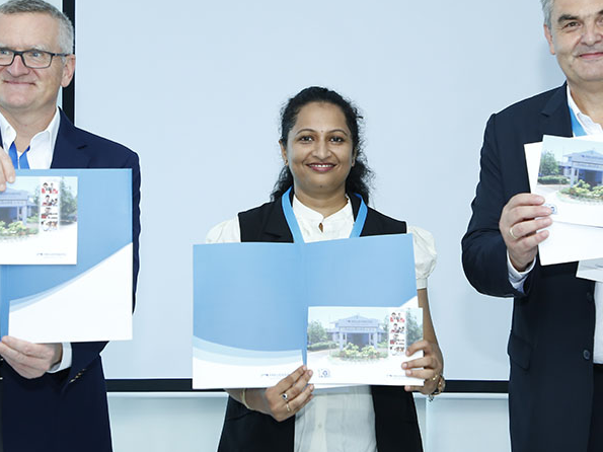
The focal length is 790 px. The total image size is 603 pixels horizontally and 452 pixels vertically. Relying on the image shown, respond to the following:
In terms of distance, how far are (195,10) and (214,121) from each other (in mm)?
549

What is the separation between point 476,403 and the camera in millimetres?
3961

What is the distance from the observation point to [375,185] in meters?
3.90

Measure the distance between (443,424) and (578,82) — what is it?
8.42 feet

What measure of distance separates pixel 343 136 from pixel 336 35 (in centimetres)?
198

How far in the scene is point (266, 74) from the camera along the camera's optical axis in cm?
392

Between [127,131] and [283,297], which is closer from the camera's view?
[283,297]

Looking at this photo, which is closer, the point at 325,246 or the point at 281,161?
the point at 325,246

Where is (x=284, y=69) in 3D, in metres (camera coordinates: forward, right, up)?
(3.92, -0.08, 0.77)

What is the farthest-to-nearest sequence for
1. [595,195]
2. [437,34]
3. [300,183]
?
[437,34] > [300,183] > [595,195]

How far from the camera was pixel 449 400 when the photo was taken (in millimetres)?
3958

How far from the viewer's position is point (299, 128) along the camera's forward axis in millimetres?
2069

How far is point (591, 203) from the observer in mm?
1574

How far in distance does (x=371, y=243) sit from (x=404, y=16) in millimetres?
2407

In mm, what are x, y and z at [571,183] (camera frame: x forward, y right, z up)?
(1581, 544, 85)

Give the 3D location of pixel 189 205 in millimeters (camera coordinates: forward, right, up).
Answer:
(3924, -558, 102)

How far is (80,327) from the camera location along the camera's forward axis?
161cm

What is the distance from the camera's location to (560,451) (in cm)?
169

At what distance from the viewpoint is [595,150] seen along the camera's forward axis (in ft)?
5.14

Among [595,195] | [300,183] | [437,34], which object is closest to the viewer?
[595,195]

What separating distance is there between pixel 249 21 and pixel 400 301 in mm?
2535

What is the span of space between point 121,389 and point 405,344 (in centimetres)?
252

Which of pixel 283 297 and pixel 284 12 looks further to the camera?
pixel 284 12
